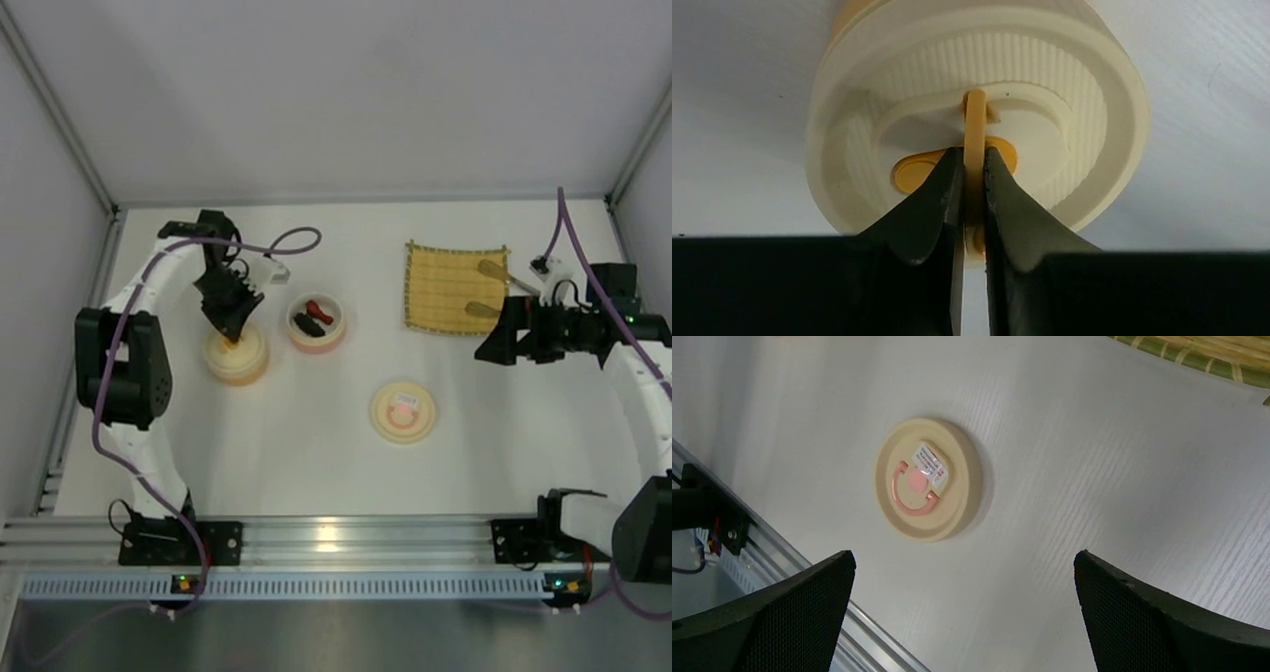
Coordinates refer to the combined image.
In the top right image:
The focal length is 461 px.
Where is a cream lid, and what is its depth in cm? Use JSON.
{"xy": [1081, 71], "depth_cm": 13.4}
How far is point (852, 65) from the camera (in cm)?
12.7
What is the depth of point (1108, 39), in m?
0.126
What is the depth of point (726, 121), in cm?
20.7
